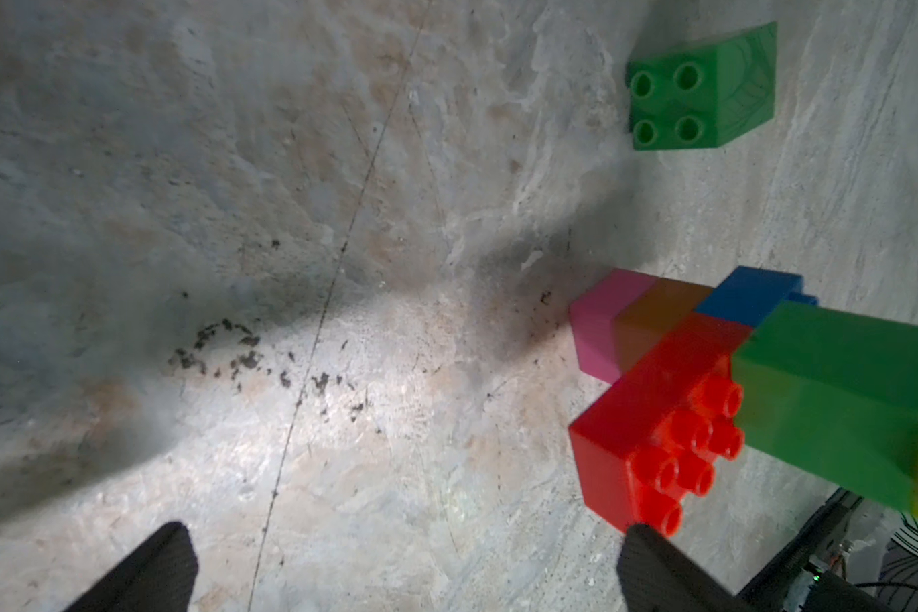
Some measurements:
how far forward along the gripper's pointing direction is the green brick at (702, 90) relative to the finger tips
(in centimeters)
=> 10.2 cm ahead.
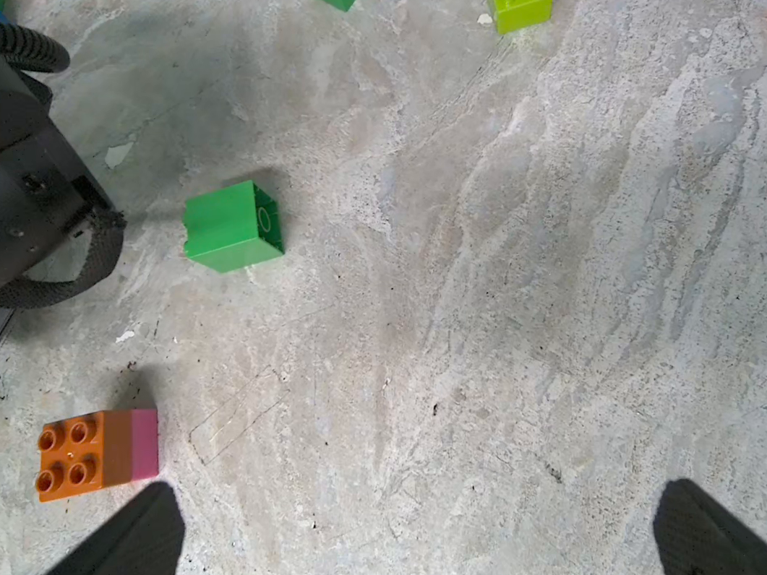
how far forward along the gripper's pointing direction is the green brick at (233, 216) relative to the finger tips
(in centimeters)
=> 16.8 cm ahead.
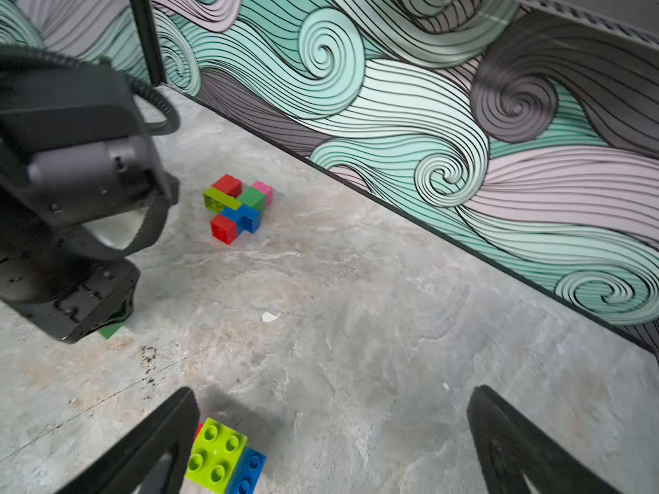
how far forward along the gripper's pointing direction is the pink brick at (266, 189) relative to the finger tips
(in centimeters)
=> 40.9 cm ahead.
